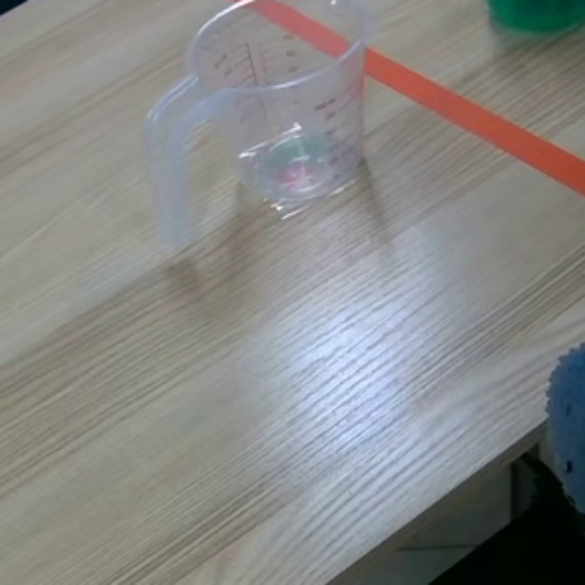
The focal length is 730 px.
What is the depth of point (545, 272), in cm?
34.4
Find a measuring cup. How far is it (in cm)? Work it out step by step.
Position in the image: (281, 99)
Opposite edges: (147, 146), (363, 70)
Apparent size = √((363 − 147)² + (146 − 70)²) = 229 px
True size ≈ 11.4 cm
Depth = focal length × true size / apparent size = 730 × 11.4 / 229 = 36.3 cm
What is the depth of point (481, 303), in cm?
34.2
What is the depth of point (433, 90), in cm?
44.3
